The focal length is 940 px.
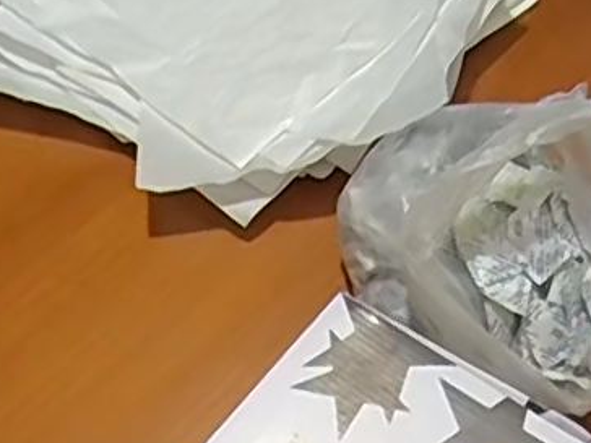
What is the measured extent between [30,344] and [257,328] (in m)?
0.140

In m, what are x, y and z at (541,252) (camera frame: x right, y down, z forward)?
(0.140, 0.018, 0.532)

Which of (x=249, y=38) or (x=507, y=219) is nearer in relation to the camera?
(x=507, y=219)

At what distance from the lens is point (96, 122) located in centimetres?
67.6

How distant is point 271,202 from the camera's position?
0.626 m

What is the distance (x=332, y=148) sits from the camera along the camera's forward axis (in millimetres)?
632

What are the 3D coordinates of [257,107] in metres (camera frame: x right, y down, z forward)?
(-0.026, -0.078, 0.645)

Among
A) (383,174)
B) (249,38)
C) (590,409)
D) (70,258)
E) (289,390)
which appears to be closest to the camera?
(289,390)

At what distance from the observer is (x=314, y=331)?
47.0 cm

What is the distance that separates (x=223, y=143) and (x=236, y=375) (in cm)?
16.1

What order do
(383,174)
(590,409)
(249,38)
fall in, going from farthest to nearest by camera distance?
(249,38), (383,174), (590,409)

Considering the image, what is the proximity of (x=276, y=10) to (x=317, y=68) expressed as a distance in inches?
3.01

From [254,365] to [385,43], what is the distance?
0.815 feet

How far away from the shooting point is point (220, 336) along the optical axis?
1.906 feet

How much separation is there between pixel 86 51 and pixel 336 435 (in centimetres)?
37.5

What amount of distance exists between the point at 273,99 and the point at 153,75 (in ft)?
0.301

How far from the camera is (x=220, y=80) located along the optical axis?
2.189 ft

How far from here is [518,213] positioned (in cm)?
54.0

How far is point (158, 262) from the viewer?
620 mm

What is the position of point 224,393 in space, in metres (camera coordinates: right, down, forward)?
(-0.041, 0.101, 0.556)

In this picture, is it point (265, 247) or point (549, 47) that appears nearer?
point (265, 247)

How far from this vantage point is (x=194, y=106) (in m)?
0.654
